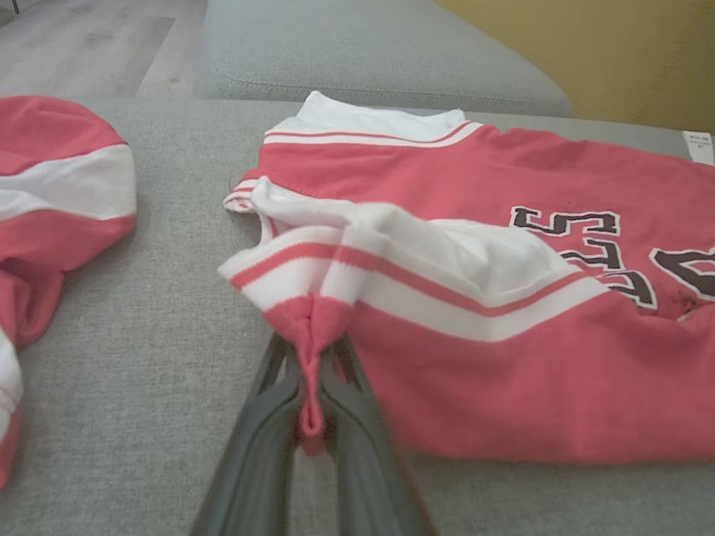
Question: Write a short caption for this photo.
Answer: A gripper holds up part of a red and white garment on grey upholstery.

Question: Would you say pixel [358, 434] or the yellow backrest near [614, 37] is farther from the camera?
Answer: the yellow backrest near [614, 37]

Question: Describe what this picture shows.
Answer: A gripper pinches the edge of a red and white garment lying on a grey fabric surface, with another striped red and white piece of fabric to the left and a yellow surface in the background.

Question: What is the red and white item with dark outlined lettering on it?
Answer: A piece of clothing

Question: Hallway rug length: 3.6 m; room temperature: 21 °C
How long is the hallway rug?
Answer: 3.6 m

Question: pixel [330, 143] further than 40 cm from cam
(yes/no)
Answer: no

